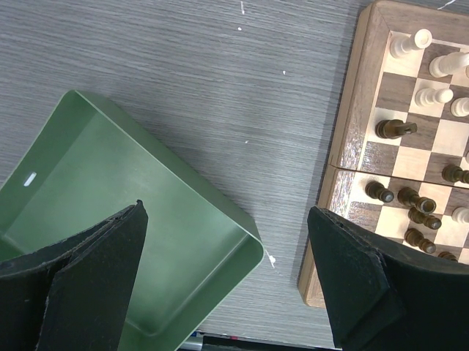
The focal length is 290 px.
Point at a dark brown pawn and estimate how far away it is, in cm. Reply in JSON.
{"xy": [412, 235], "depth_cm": 26.6}
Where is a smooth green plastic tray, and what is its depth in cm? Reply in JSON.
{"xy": [95, 162], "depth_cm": 27.5}
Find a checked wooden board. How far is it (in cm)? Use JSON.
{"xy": [383, 83], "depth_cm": 24.5}
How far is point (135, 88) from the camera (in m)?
0.26
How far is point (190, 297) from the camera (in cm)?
30.6
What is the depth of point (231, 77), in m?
0.26
